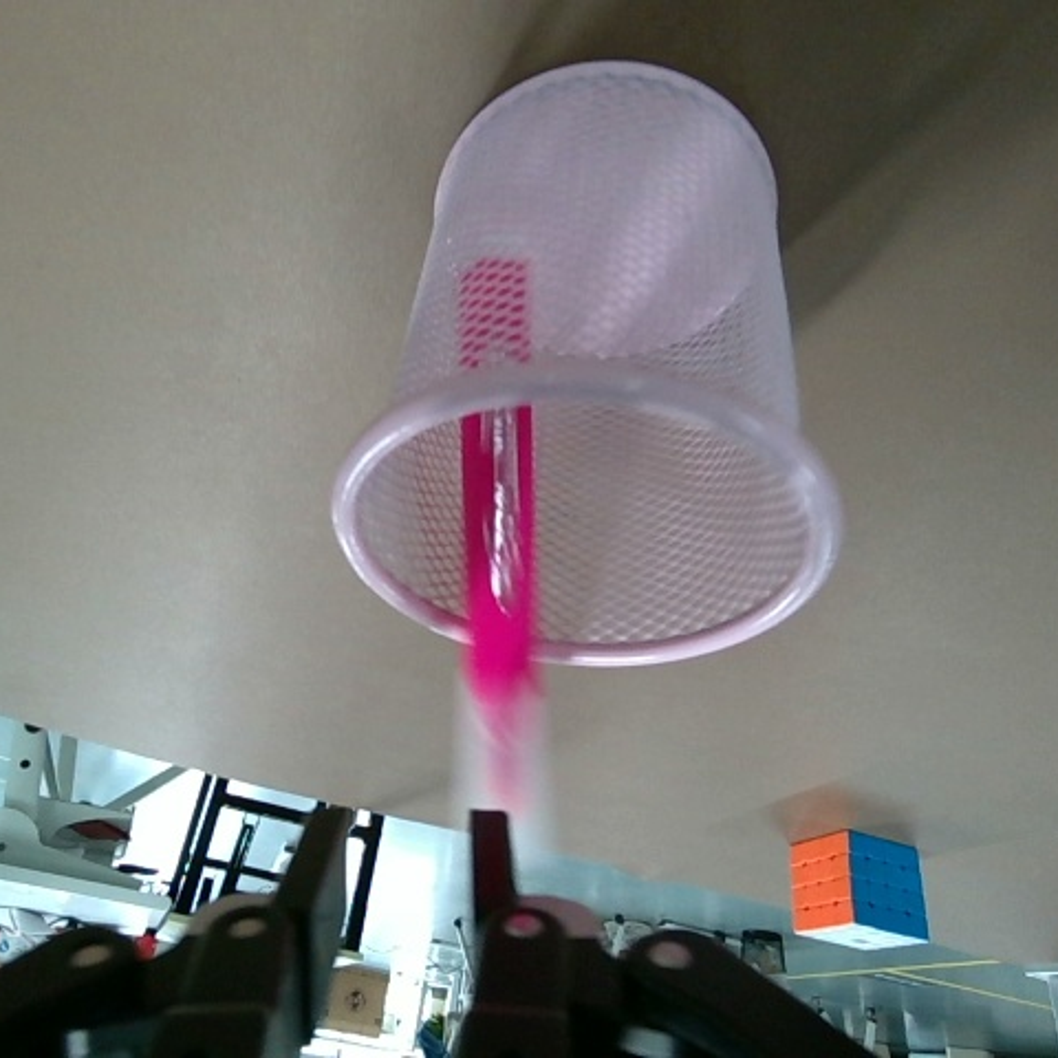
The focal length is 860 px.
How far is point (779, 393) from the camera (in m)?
0.133
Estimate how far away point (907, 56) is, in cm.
16.4
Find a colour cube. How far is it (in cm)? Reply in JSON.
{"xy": [856, 882], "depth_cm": 56.6}
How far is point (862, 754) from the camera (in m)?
0.461
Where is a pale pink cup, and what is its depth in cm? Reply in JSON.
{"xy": [629, 287], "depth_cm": 13.3}
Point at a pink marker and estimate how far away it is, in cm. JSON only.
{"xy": [497, 552], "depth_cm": 16.8}
